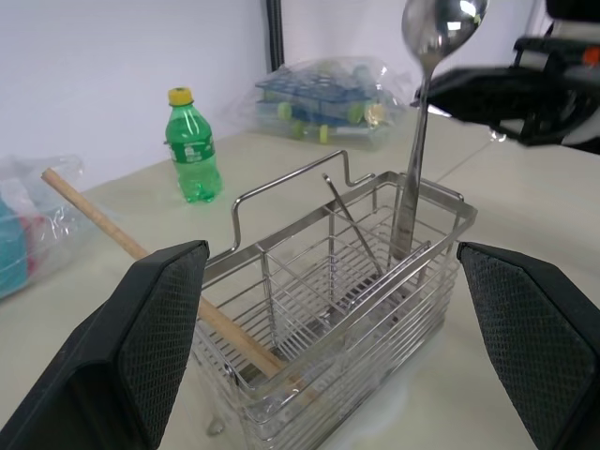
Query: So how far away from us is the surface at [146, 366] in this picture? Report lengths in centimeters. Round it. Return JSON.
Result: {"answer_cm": 6}
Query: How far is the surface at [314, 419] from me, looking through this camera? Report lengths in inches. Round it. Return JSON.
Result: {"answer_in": 10}
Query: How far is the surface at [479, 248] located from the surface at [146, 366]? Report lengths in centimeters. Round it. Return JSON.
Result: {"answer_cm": 8}
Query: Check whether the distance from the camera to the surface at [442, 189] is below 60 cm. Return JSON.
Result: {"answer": true}
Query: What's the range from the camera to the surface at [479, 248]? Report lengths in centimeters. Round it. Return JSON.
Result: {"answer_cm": 9}
